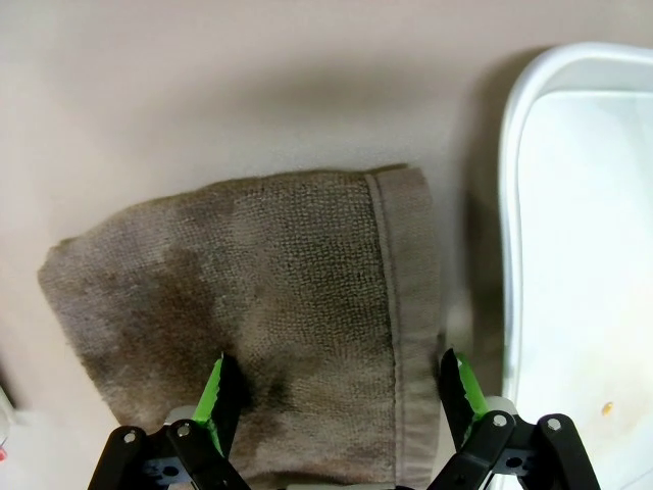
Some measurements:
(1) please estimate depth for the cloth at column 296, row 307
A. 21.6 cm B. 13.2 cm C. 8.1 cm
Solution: B. 13.2 cm
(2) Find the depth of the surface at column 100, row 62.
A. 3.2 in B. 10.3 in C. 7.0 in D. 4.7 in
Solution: D. 4.7 in
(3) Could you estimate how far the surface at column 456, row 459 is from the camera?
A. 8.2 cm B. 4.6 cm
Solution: A. 8.2 cm
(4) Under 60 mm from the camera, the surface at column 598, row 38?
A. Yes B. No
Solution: B. No
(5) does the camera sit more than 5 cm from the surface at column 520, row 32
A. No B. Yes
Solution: B. Yes
